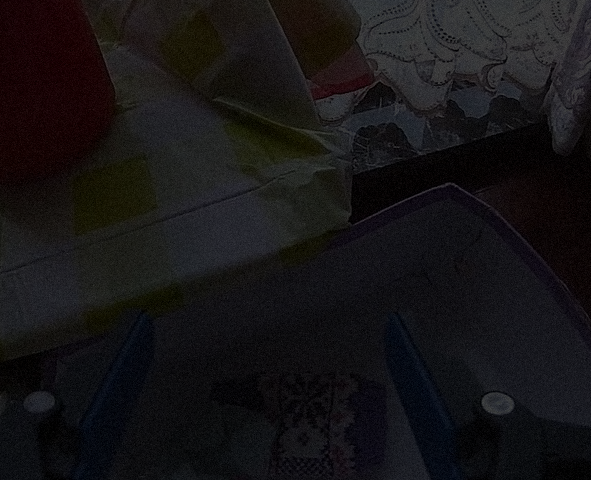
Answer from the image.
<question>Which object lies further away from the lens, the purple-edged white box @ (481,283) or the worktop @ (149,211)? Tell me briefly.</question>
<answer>The farther one is the purple-edged white box.</answer>
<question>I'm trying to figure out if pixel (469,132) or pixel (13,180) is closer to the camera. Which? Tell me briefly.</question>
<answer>Going with pixel (13,180).</answer>
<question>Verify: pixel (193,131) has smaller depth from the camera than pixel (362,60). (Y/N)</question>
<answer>Y</answer>
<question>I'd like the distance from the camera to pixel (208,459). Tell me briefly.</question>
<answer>It's 27.7 cm away.</answer>
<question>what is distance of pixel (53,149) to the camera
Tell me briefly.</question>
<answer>Roughly 27.0 cm from the viewpoint.</answer>
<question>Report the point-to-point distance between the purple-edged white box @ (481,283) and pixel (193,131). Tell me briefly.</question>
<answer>roughly 24.2 cm</answer>
